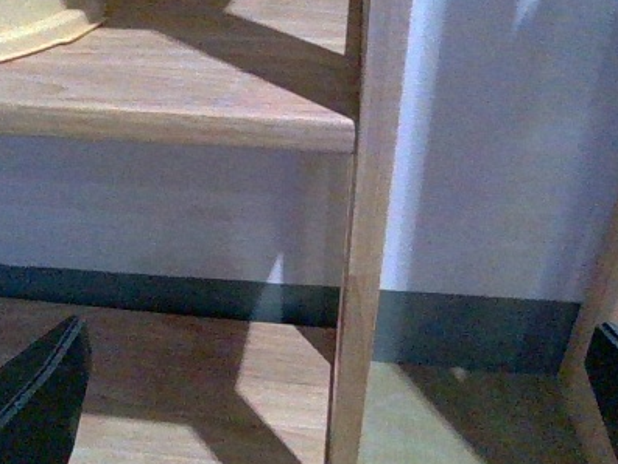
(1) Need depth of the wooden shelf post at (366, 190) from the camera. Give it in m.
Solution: 0.289 m.
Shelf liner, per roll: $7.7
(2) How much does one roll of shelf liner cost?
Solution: $7.7
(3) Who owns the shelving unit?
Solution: Can't tell from the photo
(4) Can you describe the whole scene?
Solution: A light wooden shelving unit stands in front of a pale wall with a dark band along its base. Part of a pale yellow object sits at the top left, and the lower board is bare apart from strong shadows. Dark gripper tips show at the lower left and right edges.
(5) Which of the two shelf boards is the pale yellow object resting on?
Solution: The upper one
